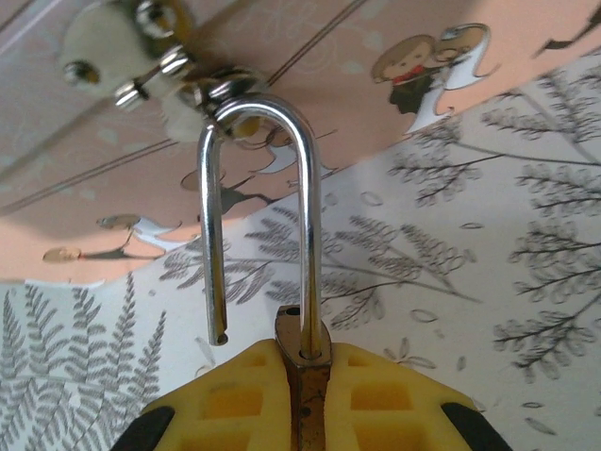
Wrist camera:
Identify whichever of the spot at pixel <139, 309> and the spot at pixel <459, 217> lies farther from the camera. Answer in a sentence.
The spot at pixel <139, 309> is the more distant one.
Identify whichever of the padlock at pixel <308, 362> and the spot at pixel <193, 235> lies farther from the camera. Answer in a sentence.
The spot at pixel <193, 235> is the more distant one.
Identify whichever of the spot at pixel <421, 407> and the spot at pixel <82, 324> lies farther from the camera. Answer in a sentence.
The spot at pixel <82, 324> is the more distant one.
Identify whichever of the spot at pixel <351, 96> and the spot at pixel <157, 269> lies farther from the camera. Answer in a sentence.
The spot at pixel <157, 269> is the more distant one.
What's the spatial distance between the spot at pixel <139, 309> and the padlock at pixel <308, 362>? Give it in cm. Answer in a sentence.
My estimate is 9.4 cm.
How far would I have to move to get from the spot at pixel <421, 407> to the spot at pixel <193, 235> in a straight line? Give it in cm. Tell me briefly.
About 9.9 cm, straight-line.
